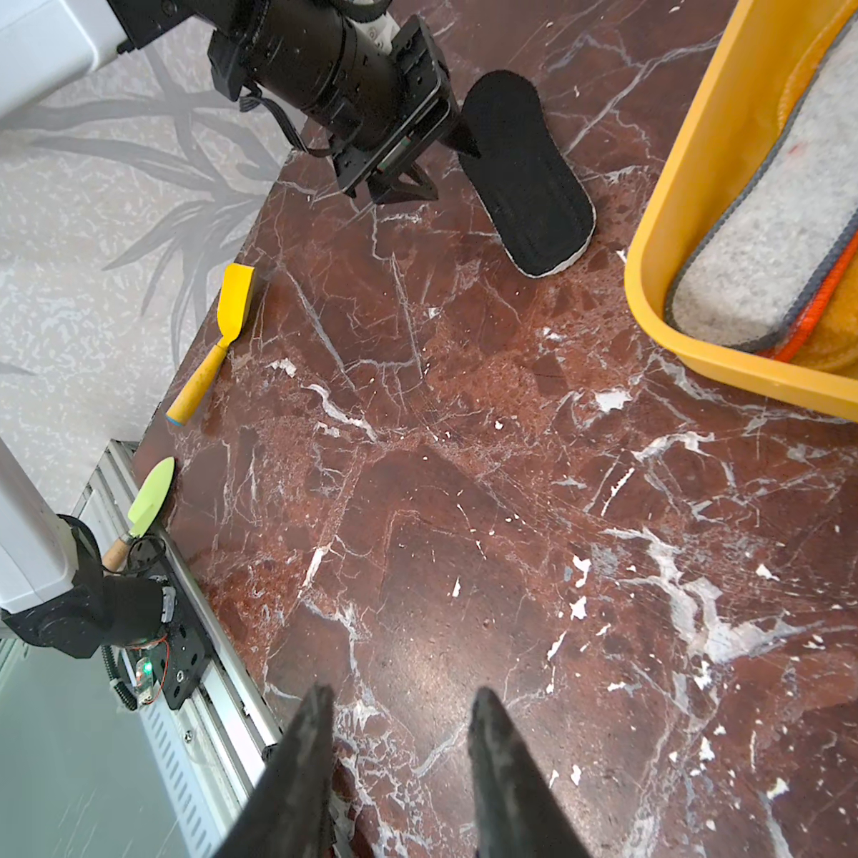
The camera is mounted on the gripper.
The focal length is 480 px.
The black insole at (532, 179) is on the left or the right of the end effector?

That's right.

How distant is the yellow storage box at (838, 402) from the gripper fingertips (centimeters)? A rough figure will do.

About 22 centimeters straight-line.

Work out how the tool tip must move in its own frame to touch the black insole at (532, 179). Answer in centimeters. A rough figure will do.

It's 11 centimeters to the right, 8 centimeters up and 37 centimeters forward in the gripper's frame.

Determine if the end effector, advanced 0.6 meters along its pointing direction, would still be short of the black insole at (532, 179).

No

